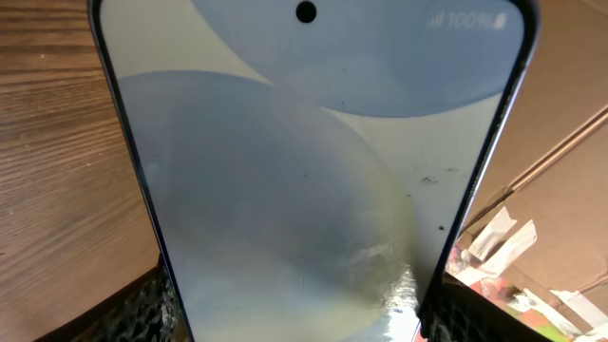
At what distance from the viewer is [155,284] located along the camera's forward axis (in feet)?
0.258

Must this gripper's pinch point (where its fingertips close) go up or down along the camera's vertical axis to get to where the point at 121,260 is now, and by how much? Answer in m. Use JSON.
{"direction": "down", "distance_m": 0.053}

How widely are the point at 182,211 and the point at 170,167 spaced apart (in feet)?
0.042

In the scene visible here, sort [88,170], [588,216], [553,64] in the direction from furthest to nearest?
1. [588,216]
2. [553,64]
3. [88,170]

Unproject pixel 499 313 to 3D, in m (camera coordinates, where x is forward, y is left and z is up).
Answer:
(0.065, -0.041, -0.030)

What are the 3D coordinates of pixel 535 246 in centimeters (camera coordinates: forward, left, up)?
(82.0, -61.9, -20.1)

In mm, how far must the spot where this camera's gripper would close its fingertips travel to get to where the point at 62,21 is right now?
141

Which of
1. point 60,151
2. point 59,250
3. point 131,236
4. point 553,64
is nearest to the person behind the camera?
point 60,151

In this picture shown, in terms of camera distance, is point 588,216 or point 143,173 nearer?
point 143,173

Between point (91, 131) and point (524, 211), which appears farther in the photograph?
point (524, 211)

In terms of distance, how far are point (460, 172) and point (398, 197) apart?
0.015m

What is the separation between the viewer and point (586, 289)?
0.802 meters

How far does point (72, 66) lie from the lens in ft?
0.461

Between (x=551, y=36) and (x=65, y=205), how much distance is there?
86.4 centimetres

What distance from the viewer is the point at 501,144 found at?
76.6 cm

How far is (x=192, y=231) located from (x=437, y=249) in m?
0.066

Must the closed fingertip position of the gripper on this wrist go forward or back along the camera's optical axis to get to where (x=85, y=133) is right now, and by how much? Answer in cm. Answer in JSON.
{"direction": "forward", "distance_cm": 7.5}

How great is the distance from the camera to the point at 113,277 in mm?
308

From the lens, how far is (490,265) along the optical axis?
90.0cm

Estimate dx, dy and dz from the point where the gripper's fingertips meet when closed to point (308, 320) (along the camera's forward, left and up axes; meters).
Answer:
(0.006, -0.002, -0.015)

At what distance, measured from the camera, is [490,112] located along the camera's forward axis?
0.063 meters

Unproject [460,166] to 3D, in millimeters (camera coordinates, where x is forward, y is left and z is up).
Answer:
(72, -36, 1)

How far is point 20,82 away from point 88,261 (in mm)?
179

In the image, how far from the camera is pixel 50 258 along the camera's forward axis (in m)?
0.213

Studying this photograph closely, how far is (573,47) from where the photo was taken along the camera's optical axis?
0.633 m

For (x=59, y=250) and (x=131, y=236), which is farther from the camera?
(x=131, y=236)

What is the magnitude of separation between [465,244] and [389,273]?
3.148 ft
